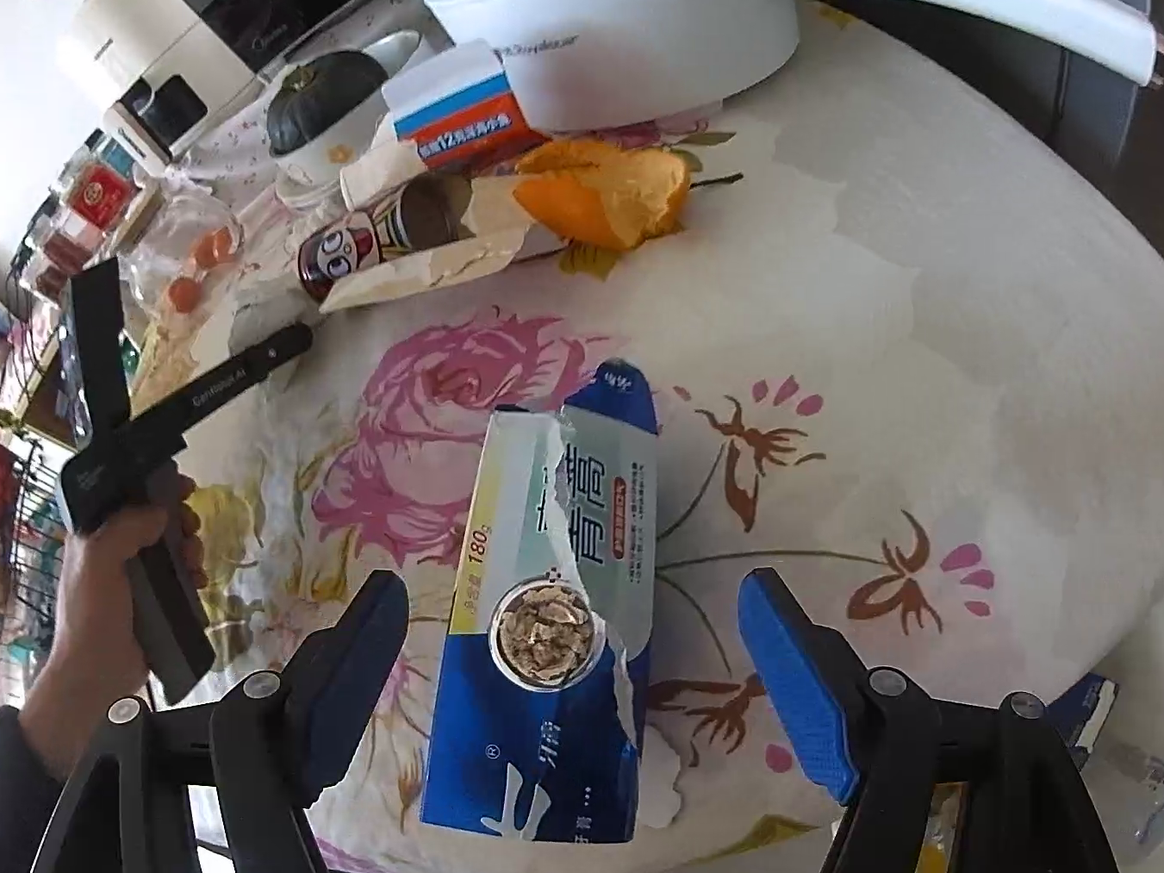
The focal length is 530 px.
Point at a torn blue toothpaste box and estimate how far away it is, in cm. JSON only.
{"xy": [535, 747], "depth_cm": 11.0}
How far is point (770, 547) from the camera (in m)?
0.158
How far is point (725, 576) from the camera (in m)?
0.160
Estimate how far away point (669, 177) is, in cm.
20.0
